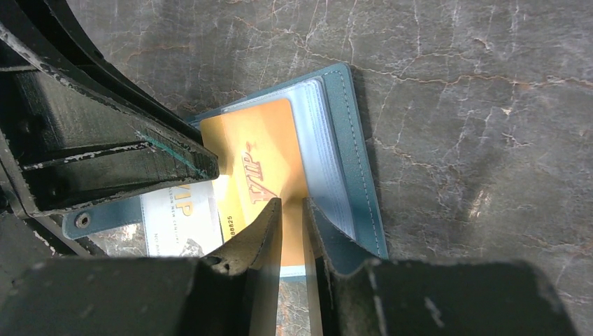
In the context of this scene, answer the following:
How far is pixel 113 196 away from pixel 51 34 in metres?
0.078

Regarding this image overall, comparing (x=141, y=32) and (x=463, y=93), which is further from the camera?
(x=141, y=32)

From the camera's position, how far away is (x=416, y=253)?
13.8 cm

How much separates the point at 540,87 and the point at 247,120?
126mm

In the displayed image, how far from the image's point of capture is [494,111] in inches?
4.80

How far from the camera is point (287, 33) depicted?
16.1 cm

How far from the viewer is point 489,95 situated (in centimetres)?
12.2

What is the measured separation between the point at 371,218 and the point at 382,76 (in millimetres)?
66

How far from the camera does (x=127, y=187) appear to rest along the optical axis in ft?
0.484

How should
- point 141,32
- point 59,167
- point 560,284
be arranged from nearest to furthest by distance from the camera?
point 560,284 < point 59,167 < point 141,32

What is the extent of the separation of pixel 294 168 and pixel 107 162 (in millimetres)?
89

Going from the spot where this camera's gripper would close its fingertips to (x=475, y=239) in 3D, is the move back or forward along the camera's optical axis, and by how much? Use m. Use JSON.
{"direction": "back", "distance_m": 0.022}

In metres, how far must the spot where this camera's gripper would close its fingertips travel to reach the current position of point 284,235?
0.020

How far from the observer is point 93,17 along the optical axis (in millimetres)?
232

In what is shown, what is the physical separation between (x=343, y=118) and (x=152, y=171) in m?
0.097

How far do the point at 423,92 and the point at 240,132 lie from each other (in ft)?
0.294

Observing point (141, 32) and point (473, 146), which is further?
point (141, 32)

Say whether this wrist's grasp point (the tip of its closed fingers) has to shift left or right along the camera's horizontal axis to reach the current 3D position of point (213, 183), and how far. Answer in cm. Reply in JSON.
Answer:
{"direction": "left", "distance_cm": 4.4}

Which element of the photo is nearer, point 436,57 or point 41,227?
point 436,57

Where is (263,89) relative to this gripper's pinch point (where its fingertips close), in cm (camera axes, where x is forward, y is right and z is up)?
(1.7, -1.6, 6.1)

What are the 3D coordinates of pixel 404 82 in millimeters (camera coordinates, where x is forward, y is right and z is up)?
(136, 50, 39)

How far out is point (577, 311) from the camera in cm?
11.4

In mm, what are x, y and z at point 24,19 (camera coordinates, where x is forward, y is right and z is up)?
(118, -106, 58)

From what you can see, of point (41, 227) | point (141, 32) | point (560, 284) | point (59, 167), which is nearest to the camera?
point (560, 284)

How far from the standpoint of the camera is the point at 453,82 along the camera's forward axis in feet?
0.420

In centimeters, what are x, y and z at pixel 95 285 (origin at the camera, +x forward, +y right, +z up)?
(3.2, -2.2, -1.3)

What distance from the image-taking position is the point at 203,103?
0.188m
